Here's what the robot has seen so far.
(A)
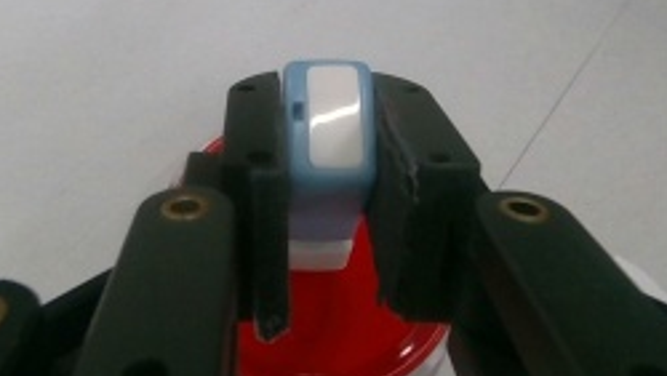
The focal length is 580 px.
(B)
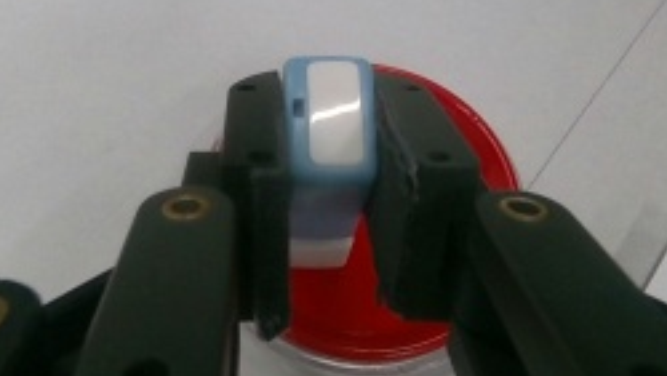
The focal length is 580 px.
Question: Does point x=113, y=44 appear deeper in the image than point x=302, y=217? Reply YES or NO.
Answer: YES.

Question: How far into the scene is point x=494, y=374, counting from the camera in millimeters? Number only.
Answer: 79

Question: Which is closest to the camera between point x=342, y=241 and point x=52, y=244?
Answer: point x=342, y=241

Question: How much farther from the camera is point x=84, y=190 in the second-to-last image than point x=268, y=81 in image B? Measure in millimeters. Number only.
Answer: 42

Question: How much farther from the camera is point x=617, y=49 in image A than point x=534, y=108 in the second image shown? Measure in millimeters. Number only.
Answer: 39

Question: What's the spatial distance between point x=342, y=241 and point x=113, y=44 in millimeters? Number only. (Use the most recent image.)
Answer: 98

